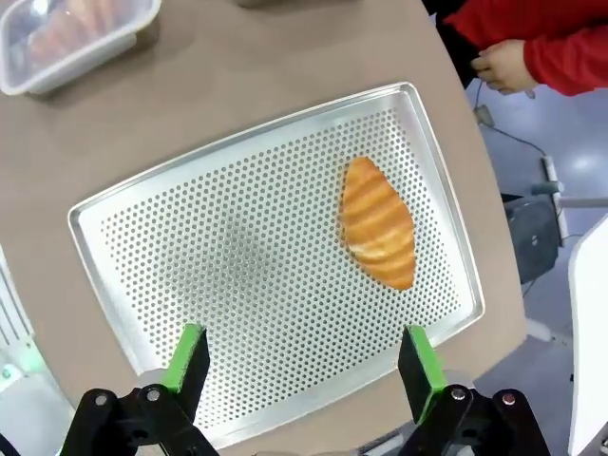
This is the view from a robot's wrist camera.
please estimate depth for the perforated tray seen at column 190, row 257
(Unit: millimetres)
about 333 millimetres

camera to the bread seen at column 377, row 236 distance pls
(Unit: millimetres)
about 324 millimetres

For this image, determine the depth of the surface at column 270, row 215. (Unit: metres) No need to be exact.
about 0.35 metres

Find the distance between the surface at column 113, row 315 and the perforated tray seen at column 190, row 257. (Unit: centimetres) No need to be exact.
about 11 centimetres

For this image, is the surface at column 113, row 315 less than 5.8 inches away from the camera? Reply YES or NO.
NO

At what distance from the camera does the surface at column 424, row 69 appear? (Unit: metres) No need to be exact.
about 0.38 metres

